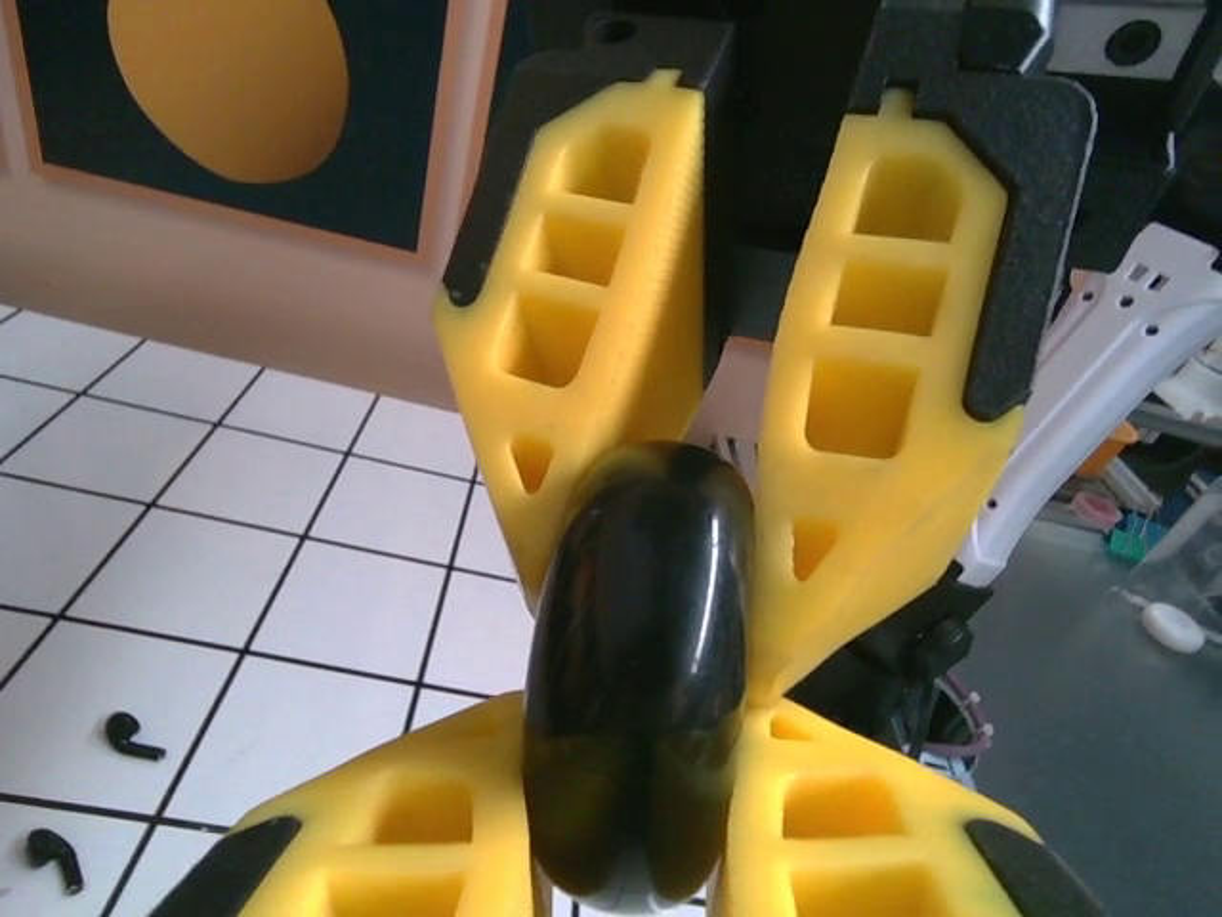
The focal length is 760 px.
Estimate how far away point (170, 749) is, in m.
0.372
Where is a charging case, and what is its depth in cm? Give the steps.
Location: (640, 633)
Endpoints: (531, 661), (743, 689)
Size in pixels = √((743 - 531)² + (689 - 661)²) = 214 px
Actual size ≈ 1.9 cm
Depth = focal length · actual size / size in pixels = 760 · 1.9 / 214 = 6.7 cm
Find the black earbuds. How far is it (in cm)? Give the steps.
Location: (132, 734)
Endpoints: (108, 716), (150, 761)
Size in pixels = √((150 - 108)² + (761 - 716)²) = 62 px
Actual size ≈ 3.1 cm
Depth = focal length · actual size / size in pixels = 760 · 3.1 / 62 = 38.0 cm
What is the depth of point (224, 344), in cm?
70.6
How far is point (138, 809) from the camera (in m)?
0.347
